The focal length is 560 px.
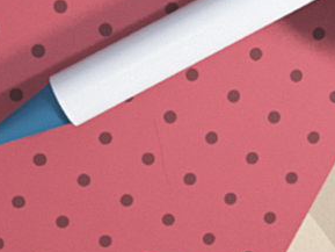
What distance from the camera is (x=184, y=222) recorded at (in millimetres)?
195

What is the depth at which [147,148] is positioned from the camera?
189 mm

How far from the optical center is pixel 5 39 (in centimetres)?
17.9

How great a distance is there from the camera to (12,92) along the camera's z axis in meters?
0.182

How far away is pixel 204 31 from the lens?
6.55 inches
